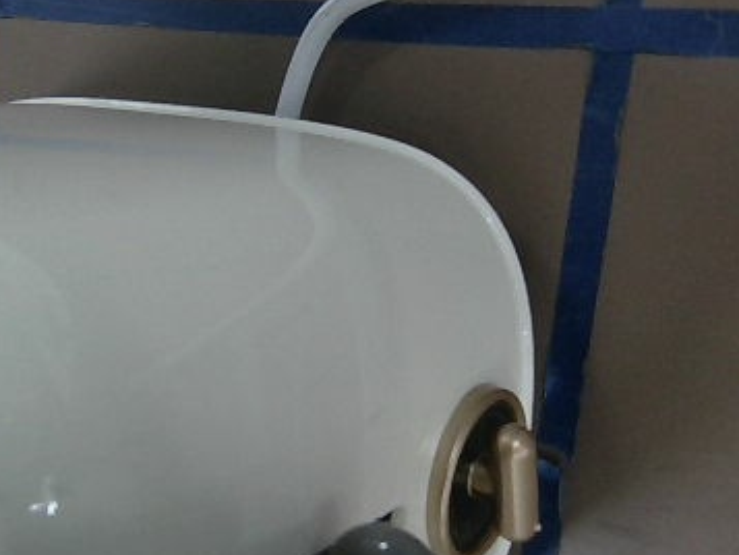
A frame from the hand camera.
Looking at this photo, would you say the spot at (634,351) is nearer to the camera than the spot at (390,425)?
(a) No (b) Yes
(a)
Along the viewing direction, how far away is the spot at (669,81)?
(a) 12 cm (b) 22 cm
(b)
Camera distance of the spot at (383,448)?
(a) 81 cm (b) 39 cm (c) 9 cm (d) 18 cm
(d)
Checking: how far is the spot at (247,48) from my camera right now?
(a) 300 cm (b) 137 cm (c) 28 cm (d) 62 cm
(c)
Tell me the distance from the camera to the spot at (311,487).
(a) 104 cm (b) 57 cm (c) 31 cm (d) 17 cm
(d)
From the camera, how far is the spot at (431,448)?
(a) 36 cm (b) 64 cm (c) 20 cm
(c)
